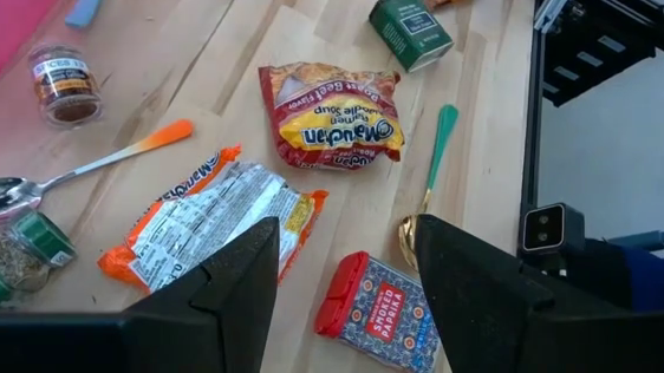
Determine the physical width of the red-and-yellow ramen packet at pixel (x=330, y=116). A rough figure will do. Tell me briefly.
Approximately 5 in.
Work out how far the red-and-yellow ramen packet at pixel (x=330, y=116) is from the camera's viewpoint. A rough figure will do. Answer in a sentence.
I'd estimate 13 in.
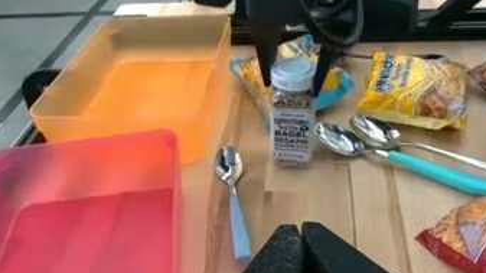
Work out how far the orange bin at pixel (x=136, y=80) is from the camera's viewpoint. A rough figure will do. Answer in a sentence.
I'd estimate 26 in.
